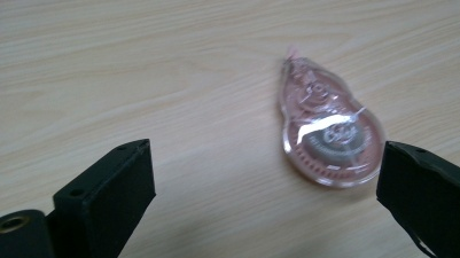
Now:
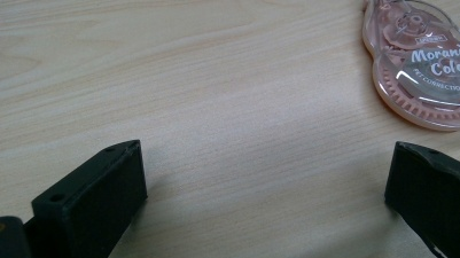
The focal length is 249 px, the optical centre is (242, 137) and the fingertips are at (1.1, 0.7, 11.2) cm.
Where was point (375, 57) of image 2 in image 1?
[286, 121]
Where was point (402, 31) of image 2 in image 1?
[308, 97]
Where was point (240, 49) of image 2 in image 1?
[171, 116]
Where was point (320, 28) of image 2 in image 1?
[244, 91]
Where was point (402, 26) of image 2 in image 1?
[308, 93]
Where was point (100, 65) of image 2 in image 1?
[42, 137]
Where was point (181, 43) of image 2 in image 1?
[119, 111]
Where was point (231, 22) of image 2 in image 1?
[165, 89]
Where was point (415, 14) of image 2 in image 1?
[318, 83]
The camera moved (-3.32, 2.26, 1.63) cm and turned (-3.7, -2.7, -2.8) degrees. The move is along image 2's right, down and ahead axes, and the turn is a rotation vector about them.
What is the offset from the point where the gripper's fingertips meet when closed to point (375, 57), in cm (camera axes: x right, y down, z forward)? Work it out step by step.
Same point in image 1: (286, 121)
Lens distortion: small
Corrected for the turn = (286, 121) rotated by (3.7, 2.7, 2.8) degrees = (300, 107)
Shift in x = 300 − 375 = -75 px
Pixels from centre = 300 − 242 = 58 px
Depth = (focal length × move right − pixels from centre × move ahead) / shift = (249 × (-3.32) − 58 × 1.63) / (-75) = (-826.68 − 94.54) / (-75) = -921.22 / (-75) = 12.3 cm
Right of the camera = (x − centre x) × depth / focal length = (375 − 242) × 12.3 / 249 = 6.6 cm
Down from the camera = (y − centre y) × depth / focal length = (57 − 137) × 12.3 / 249 = -4.0 cm
From the fingertips = (right, down, depth) − fingertips = (6.6, -4.0, 12.3) − (1.1, 0.7, 11.2) = (5.5, -4.7, 1.1) cm
If I closed now, would that point be between the fingertips? no
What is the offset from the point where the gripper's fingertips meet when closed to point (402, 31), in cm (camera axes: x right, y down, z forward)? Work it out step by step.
Same point in image 1: (308, 97)
Lens distortion: small
Corrected for the turn = (308, 97) rotated by (3.7, 2.7, 2.8) degrees = (324, 83)
Shift in x = 324 − 402 = -78 px
Pixels from centre = 324 − 242 = 82 px
Depth = (focal length × move right − pixels from centre × move ahead) / shift = (249 × (-3.32) − 82 × 1.63) / (-78) = (-826.68 − 133.66) / (-78) = -960.34 / (-78) = 12.3 cm
Right of the camera = (x − centre x) × depth / focal length = (402 − 242) × 12.3 / 249 = 7.9 cm
Down from the camera = (y − centre y) × depth / focal length = (31 − 137) × 12.3 / 249 = -5.2 cm
From the fingertips = (right, down, depth) − fingertips = (7.9, -5.2, 12.3) − (1.1, 0.7, 11.2) = (6.8, -5.9, 1.1) cm
If I closed now, would that point be between the fingertips? no
